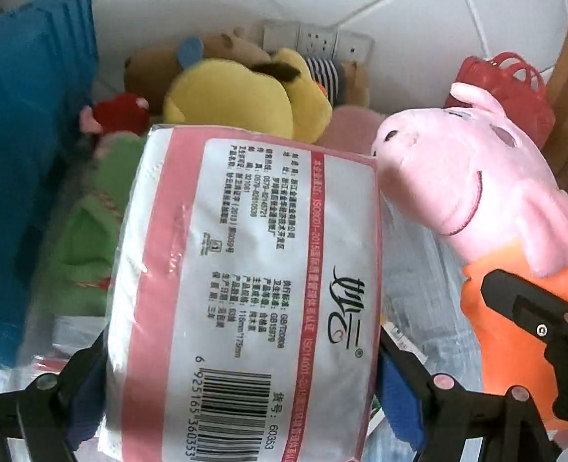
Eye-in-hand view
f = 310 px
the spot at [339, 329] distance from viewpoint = 0.09 m
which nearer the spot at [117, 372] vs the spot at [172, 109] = the spot at [117, 372]
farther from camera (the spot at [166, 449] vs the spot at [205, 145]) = the spot at [205, 145]
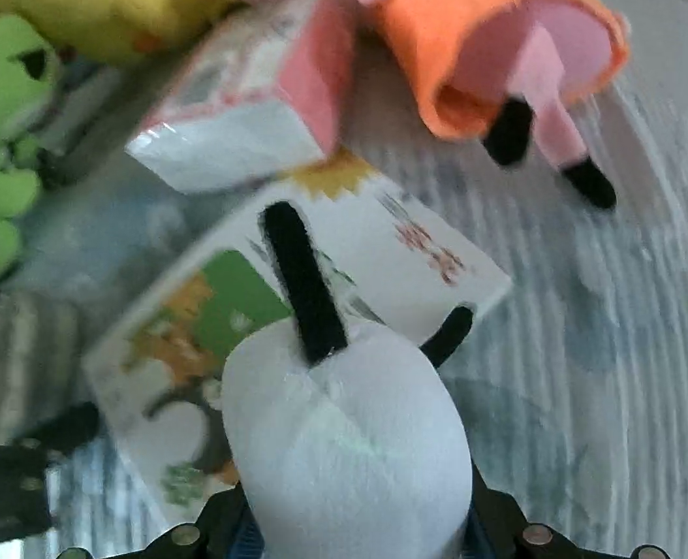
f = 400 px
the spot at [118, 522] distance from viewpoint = 0.12 m
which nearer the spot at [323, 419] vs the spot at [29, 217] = the spot at [323, 419]
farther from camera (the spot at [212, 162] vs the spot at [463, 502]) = the spot at [212, 162]
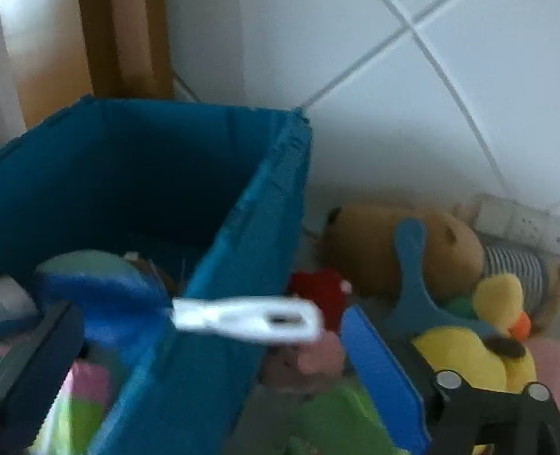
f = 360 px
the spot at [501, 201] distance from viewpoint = 0.56 m
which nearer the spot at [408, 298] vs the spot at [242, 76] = the spot at [408, 298]
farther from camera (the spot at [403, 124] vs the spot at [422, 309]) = the spot at [403, 124]
